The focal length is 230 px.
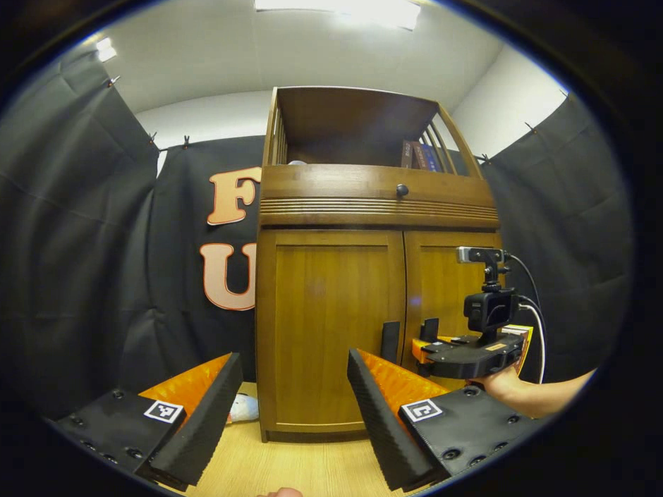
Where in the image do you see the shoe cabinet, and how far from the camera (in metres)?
(376, 207), 0.451 metres

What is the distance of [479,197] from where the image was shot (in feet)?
1.60

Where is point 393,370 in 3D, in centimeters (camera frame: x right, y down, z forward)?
(4.1, 8.3, 11.5)

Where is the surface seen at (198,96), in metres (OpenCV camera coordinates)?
(-1.449, -2.097, 1.726)

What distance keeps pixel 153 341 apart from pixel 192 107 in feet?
8.53

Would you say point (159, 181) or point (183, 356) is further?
point (159, 181)

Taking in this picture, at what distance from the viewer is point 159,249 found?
2.694 feet

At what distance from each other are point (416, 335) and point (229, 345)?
2.645ft

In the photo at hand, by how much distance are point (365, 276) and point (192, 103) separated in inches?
110.86

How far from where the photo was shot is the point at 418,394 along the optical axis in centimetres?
8.4

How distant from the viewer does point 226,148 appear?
1030mm

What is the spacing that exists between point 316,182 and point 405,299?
0.33 m

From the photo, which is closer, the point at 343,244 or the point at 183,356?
the point at 343,244

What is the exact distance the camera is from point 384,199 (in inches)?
18.06

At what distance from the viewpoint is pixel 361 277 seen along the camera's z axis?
17.08 inches

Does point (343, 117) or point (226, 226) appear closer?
point (343, 117)

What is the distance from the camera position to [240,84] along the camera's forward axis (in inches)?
67.12

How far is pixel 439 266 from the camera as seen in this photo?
453 millimetres
